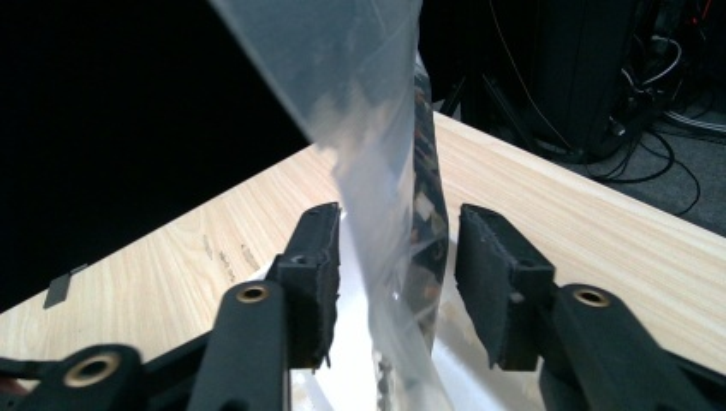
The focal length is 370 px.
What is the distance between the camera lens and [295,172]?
49.6cm

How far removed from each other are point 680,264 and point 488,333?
0.973 ft

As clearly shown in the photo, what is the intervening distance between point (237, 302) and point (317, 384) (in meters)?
0.24

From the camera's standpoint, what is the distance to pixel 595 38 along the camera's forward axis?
3.367ft

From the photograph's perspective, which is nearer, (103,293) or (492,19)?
(103,293)

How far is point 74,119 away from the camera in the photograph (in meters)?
0.69

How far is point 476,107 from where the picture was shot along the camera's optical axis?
1376 millimetres

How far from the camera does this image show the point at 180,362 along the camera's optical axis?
0.06m

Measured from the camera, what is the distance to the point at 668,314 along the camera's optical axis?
25.9cm

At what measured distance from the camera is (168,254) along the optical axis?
0.43 meters

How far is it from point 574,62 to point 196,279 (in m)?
1.20

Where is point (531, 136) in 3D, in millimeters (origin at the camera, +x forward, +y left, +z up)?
(1366, -623, 254)

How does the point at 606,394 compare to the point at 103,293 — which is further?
the point at 103,293

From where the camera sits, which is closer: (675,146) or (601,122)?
(601,122)

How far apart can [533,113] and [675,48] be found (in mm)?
458

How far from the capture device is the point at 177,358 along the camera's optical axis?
63mm

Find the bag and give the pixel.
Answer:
(386, 214)

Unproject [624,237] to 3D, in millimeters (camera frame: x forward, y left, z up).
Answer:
(312, -221, -27)
